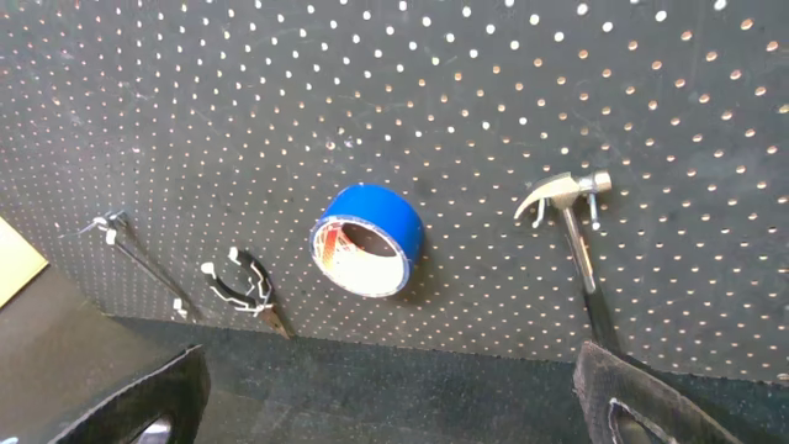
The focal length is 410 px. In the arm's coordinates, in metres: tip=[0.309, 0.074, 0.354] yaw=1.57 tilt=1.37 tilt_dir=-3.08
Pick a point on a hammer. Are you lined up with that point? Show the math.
Hammer: pixel (573, 241)
Going straight down, the gripper lands: below the picture
Offset right in the picture ~ 0.093 m
Offset up in the picture ~ 0.179 m
Picture right, in the arm's axes = (cos(yaw), sin(yaw)) = (cos(1.57), sin(1.57)) = (0.001, 1.000)
Picture up, in the arm's axes = (-sin(yaw), cos(yaw)) = (-1.000, 0.001)
Move = offset right * picture right + offset up * picture up = 0.093 * (0.001, 1.000) + 0.179 * (-1.000, 0.001) = (-0.179, 0.093) m
New position = tip + move = (0.309, 0.074) + (-0.179, 0.093) = (0.130, 0.167) m
Distance to move = sqrt((-0.179)**2 + 0.093**2) = 0.202 m
Lined up (within 0.02 m)? 0.202 >= 0.02, so no
